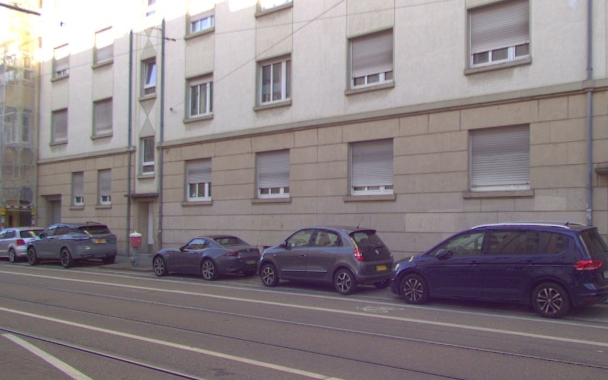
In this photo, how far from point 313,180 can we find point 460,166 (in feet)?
17.2

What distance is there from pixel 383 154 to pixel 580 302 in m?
8.67

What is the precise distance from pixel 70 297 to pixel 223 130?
10.7 meters

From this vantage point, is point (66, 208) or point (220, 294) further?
point (66, 208)

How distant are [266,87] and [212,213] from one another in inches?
197

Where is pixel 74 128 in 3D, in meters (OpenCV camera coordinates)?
(-11.24, -2.92, 29.87)

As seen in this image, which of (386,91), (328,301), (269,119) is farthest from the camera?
(269,119)

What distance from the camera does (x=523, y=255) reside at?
10.3 m

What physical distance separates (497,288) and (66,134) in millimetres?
25668

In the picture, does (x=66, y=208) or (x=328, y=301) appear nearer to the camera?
(x=328, y=301)

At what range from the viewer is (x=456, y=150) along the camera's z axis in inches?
617

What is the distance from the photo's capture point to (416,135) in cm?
1649

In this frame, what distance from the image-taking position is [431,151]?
16.2 metres

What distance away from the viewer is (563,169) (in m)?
13.7

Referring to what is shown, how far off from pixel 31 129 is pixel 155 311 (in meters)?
25.3

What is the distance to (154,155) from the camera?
2516 cm

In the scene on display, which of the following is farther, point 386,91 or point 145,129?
point 145,129

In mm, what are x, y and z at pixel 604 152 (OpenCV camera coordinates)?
(6945, -859, 13117)

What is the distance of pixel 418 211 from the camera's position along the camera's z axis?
16.4 meters

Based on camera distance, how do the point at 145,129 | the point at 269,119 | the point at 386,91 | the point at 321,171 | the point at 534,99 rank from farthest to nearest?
1. the point at 145,129
2. the point at 269,119
3. the point at 321,171
4. the point at 386,91
5. the point at 534,99

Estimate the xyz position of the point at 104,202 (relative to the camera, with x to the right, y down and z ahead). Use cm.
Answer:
(-942, 57, 2852)

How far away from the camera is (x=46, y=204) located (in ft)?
106

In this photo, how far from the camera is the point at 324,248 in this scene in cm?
1383
